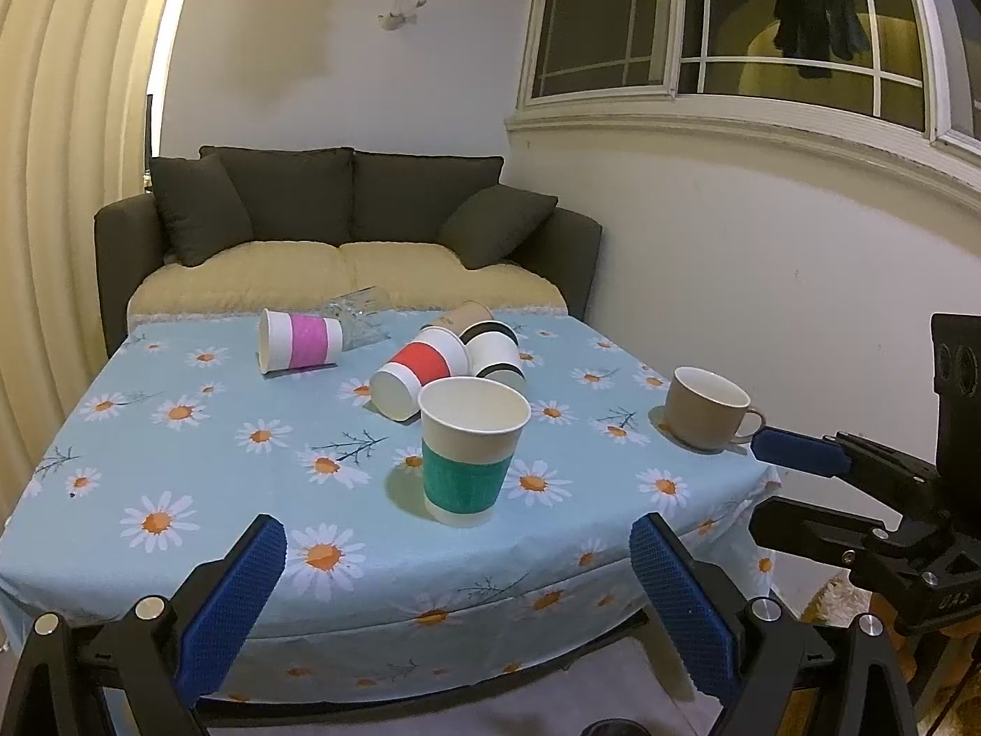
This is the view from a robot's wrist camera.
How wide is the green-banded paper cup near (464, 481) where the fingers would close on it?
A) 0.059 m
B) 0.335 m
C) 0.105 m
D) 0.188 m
A)
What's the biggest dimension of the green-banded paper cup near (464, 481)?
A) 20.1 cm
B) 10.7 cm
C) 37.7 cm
B)
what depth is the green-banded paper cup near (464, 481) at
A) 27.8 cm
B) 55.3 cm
A)
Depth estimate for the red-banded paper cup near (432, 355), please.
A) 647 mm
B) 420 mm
B)
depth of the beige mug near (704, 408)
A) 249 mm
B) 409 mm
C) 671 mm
B)
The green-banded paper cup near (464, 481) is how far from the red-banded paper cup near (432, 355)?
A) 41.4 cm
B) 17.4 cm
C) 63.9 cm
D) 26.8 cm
B)
